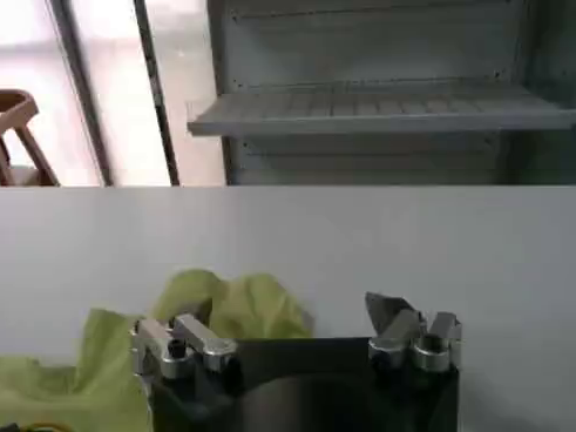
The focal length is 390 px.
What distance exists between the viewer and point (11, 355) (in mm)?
236

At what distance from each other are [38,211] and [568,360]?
19.19 inches

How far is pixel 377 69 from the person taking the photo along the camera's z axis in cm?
120.6

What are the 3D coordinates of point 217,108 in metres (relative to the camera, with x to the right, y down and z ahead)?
(-0.195, -0.296, 1.078)

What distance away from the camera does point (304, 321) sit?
249mm

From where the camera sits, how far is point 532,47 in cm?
109.7

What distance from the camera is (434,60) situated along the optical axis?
3.843ft

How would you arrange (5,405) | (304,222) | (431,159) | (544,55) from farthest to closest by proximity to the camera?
(431,159)
(544,55)
(304,222)
(5,405)

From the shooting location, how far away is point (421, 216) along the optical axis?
0.362 m

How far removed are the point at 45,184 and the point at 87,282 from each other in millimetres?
1464

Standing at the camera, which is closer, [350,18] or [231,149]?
[350,18]

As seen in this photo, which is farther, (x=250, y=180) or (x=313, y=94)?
(x=250, y=180)

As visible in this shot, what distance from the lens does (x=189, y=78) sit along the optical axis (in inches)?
59.38

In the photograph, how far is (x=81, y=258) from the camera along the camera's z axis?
33.3cm

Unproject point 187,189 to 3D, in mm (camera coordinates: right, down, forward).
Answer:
(-117, -30, 450)

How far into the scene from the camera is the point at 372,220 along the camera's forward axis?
0.360 metres

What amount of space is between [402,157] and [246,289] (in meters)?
1.114

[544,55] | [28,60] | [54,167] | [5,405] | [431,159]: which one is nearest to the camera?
[5,405]

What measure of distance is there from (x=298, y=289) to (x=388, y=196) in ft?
0.563

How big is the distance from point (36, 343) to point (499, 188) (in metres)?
0.426

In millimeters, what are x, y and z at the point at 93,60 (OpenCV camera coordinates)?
(-799, -636, 1582)

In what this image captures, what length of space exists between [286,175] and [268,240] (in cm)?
104.4

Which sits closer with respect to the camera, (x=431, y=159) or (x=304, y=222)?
(x=304, y=222)
